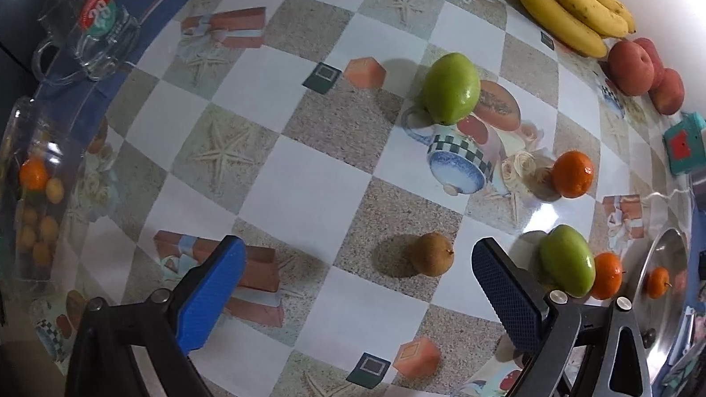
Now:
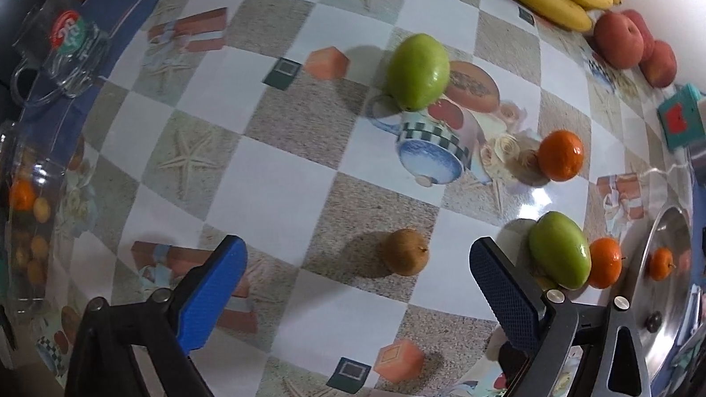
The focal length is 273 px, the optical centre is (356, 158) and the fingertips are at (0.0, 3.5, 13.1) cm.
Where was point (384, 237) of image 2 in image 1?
[412, 240]
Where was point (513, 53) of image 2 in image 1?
[534, 76]
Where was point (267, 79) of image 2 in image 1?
[306, 82]
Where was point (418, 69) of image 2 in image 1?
[454, 87]
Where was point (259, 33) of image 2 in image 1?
[298, 36]
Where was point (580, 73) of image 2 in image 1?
[593, 98]
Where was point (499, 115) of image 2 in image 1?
[519, 133]
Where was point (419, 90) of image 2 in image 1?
[454, 106]
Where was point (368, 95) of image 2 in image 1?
[403, 106]
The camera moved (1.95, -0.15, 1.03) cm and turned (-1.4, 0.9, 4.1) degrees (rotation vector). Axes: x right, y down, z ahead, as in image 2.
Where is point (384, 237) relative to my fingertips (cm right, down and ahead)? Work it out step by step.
In image 1: (412, 240)
Lens distortion: small
With the camera's turn undone = (412, 240) rotated by (1.4, -0.9, -4.1) degrees = (413, 229)
Disparity in x = 413 - 384 = 29 px
Pixels from centre = 413 - 356 = 57 px
Depth = (focal length * move right - pixels from centre * move ahead) / disparity = (273 * 1.95 - 57 * 1.03) / 29 = (532.35 - 58.71) / 29 = 473.64 / 29 = 16.3 cm
Right of the camera ~ 1.7 cm
Down from the camera ~ 4.9 cm
From the fingertips = (right, down, depth) - fingertips = (1.7, 4.9, 16.3) - (0.0, 3.5, 13.1) = (1.7, 1.4, 3.2) cm
Between the fingers? no
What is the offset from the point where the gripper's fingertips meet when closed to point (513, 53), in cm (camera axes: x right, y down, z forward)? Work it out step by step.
In image 1: (534, 76)
Lens distortion: too large to triangulate
Estimated depth ~ 19.5 cm
Right of the camera ~ 13.6 cm
Down from the camera ~ -9.0 cm
From the fingertips = (right, down, depth) - fingertips = (13.6, -9.0, 19.5) - (0.0, 3.5, 13.1) = (13.6, -12.5, 6.4) cm
Between the fingers? no
